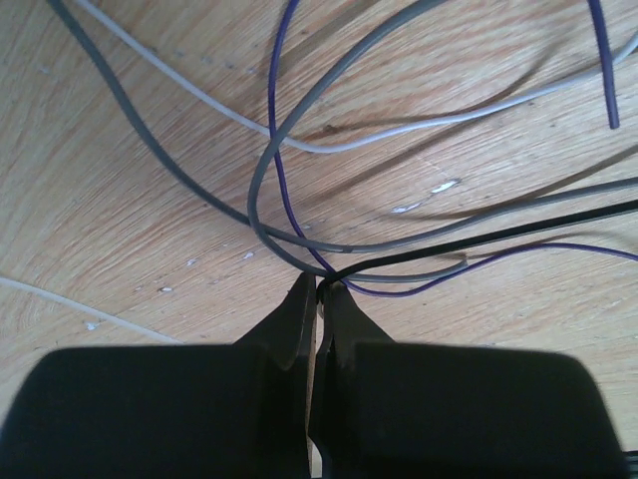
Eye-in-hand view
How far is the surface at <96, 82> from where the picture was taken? 0.108 m
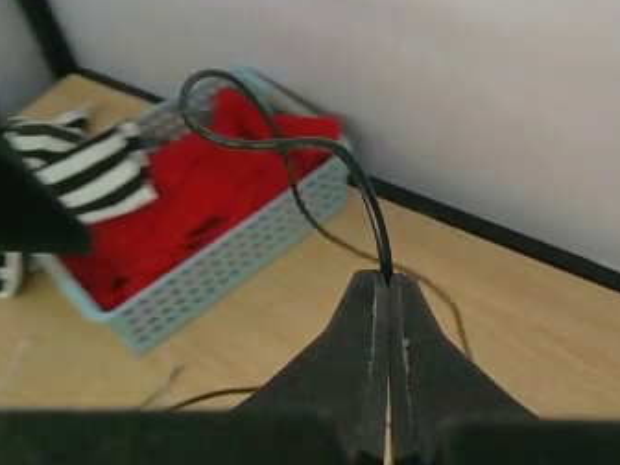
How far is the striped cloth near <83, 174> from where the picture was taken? 0.752 m
